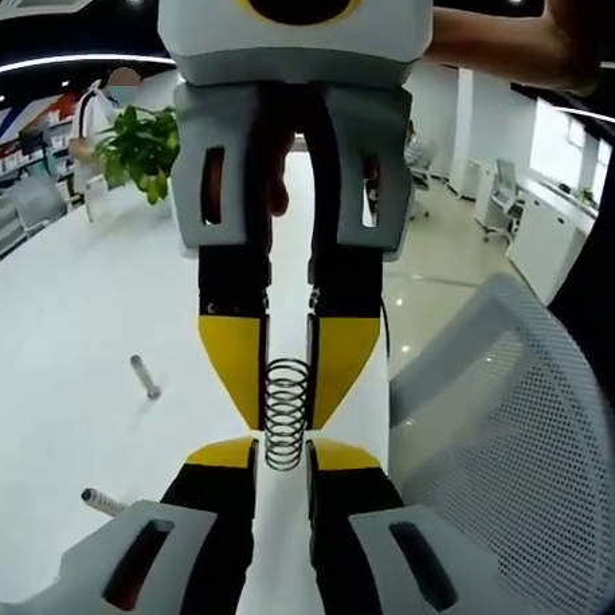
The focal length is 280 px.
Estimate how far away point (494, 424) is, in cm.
18.0
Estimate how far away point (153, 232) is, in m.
0.625
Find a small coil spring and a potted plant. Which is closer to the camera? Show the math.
Small coil spring: pixel (286, 387), depth ≈ 10.4 cm
Potted plant: pixel (140, 149), depth ≈ 53.1 cm
Depths: 10.4 < 53.1
Closer to the camera: small coil spring
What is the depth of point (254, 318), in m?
0.088
